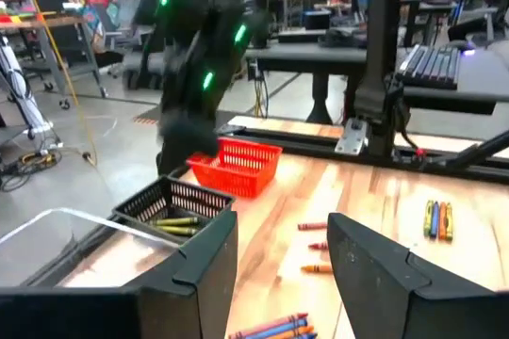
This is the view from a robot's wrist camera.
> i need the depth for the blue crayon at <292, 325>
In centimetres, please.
about 33.3 cm
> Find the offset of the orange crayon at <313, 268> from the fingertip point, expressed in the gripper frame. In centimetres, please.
6.4 cm right, then 20.1 cm down, then 23.8 cm forward
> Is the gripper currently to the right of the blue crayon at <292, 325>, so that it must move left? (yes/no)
no
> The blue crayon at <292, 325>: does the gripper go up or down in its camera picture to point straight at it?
down
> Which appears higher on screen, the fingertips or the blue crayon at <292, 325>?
the fingertips
